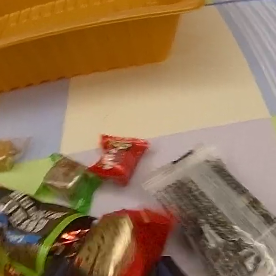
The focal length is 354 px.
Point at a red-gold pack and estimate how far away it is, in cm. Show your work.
Position in the image: (113, 263)
Opposite edges: (83, 240), (148, 273)
Size in the image = √((148 - 83)² + (273 - 240)²) = 73 px
Actual size ≈ 3.0 cm
Distance from the camera = focal length × actual size / size in the image = 354 × 3.0 / 73 = 14.5 cm
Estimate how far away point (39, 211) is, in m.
0.19
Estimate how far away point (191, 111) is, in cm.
24.2
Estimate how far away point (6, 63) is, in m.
0.27
